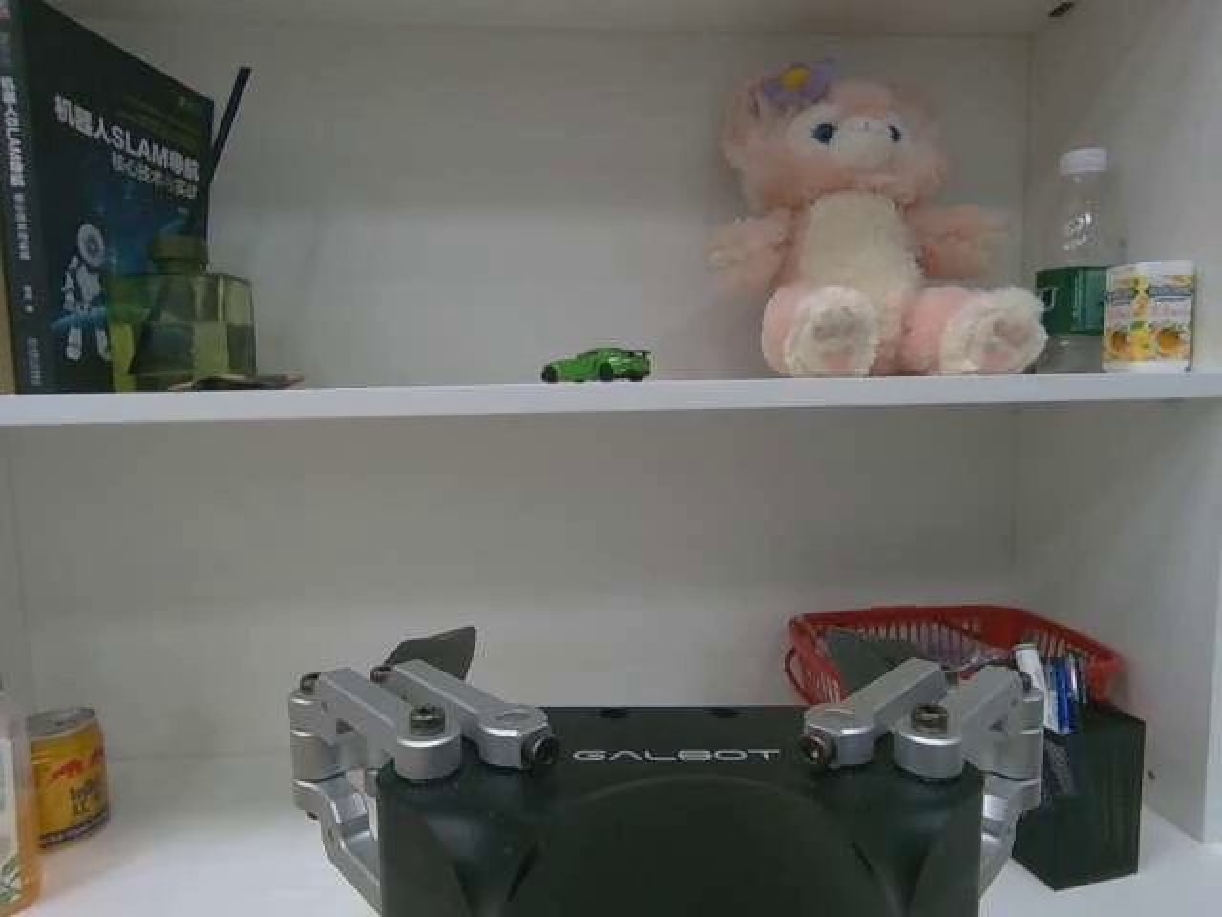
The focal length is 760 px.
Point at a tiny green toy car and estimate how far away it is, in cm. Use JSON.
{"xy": [604, 363], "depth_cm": 50.8}
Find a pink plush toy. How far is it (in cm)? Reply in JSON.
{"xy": [842, 163], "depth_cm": 59.5}
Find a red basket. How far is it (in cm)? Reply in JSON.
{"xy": [951, 631], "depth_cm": 76.4}
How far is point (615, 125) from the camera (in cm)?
69.2
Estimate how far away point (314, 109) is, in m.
0.670
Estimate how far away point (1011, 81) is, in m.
0.718
